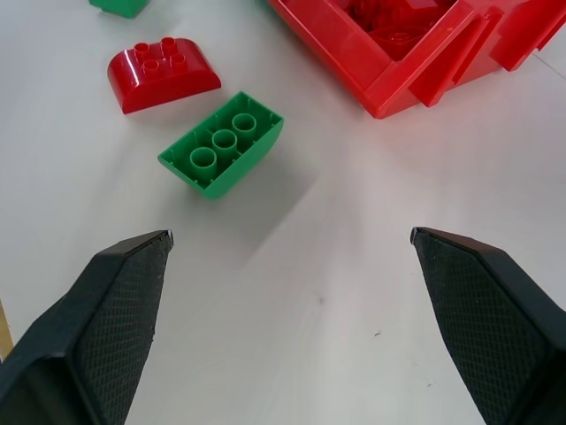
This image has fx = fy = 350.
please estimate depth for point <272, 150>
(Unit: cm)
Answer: 20.8 cm
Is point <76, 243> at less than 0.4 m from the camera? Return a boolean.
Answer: true
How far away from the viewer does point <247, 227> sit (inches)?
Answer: 7.2 in
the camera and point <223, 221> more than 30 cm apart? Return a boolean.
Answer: false
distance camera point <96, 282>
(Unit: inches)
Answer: 2.6 in
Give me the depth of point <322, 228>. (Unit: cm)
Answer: 18.7 cm
